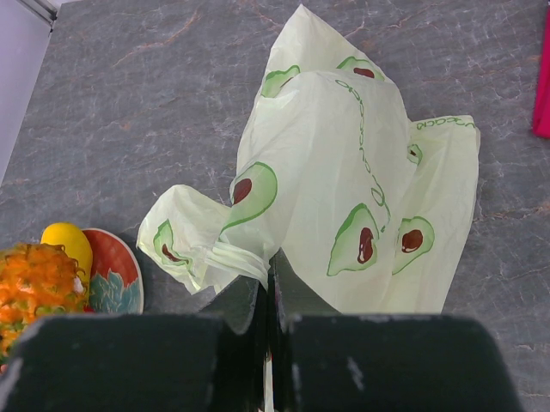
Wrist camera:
Which has the larger distance to the camera, the spot at pixel (100, 134) or the spot at pixel (510, 27)?

the spot at pixel (100, 134)

Tell me the distance from the camera to the spot at pixel (211, 390).

around 3.4 centimetres

How far do you reckon the spot at pixel (461, 83) is from the spot at pixel (100, 134)?

around 54.1 centimetres

Give me the direct distance from the spot at pixel (192, 230) to the spot at pixel (279, 209).

around 5.6 centimetres

What's the depth of the spot at pixel (279, 209) in this frame?

around 14.8 centimetres

ok so the spot at pixel (461, 83) and the spot at pixel (242, 54), which one is further away from the camera in this shot

the spot at pixel (242, 54)

What is the depth value of the spot at pixel (192, 230)?

around 17.9 centimetres

